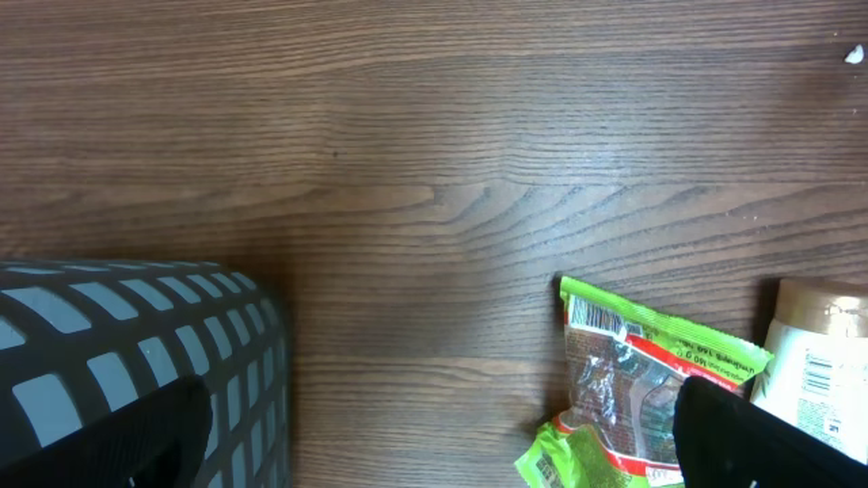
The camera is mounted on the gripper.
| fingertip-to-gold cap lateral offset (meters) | 0.232 right |
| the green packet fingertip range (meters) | 0.219 |
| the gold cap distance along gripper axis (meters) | 0.149 |
